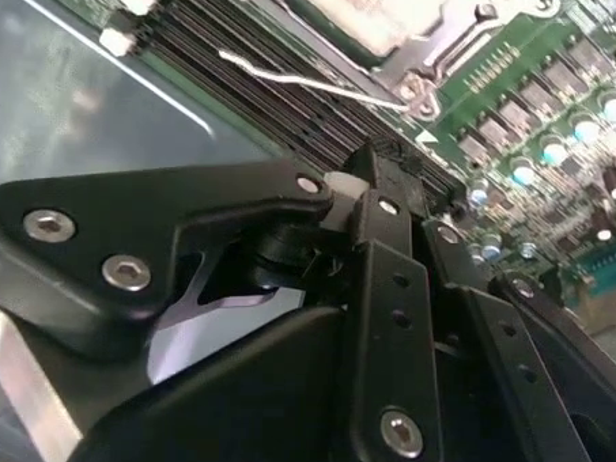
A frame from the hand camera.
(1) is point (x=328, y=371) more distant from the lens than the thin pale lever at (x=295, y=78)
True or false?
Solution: False.
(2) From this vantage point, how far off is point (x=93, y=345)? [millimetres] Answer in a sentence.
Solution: From the lens, point (x=93, y=345) is about 71 millimetres away.
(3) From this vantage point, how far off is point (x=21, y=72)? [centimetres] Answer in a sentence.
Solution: Relative to the camera, point (x=21, y=72) sits at a depth of 22.1 centimetres.
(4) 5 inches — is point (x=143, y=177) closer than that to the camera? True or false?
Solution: True.
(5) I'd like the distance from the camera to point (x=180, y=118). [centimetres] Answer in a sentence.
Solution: Point (x=180, y=118) lies at roughly 21.9 centimetres from the camera.
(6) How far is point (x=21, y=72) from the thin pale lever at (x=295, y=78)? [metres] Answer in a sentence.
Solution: The distance of point (x=21, y=72) from the thin pale lever at (x=295, y=78) is about 0.112 metres.
